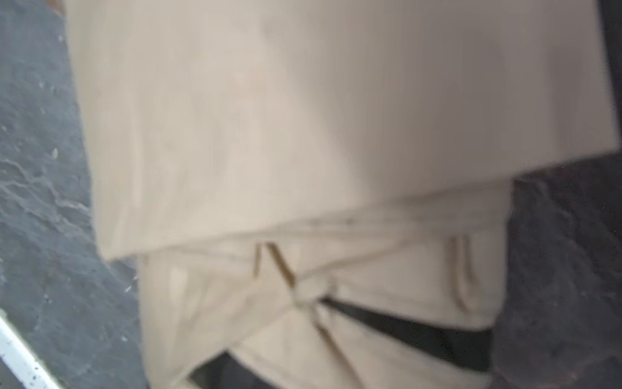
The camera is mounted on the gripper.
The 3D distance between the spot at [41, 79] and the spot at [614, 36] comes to 128 millimetres.
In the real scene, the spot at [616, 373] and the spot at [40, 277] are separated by 143 millimetres, point to point.
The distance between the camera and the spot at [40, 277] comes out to 105 millimetres.
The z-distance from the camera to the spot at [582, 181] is 92 millimetres.
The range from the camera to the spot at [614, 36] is 88 millimetres.
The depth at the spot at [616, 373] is 96 millimetres.
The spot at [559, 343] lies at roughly 96 millimetres from the camera.
